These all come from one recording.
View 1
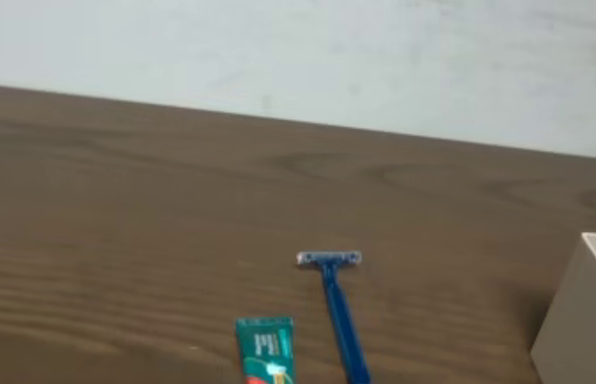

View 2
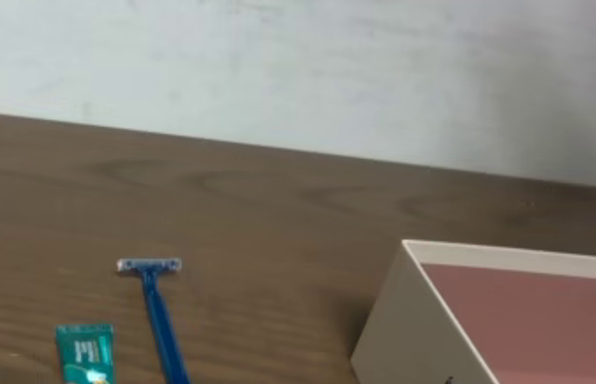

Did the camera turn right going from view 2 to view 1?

no

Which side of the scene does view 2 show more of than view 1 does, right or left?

right

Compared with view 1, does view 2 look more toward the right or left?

right

